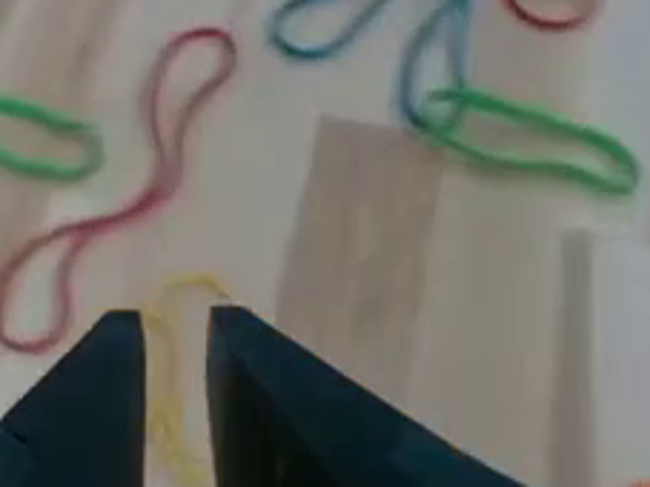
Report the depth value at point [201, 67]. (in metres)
Approx. 0.361 m.
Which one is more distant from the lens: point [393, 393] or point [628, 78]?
Point [628, 78].
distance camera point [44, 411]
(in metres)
Approx. 0.075 m.
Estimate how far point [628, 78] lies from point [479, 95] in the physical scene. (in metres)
Approx. 0.056 m.
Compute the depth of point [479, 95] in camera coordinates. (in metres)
Approx. 0.368 m.
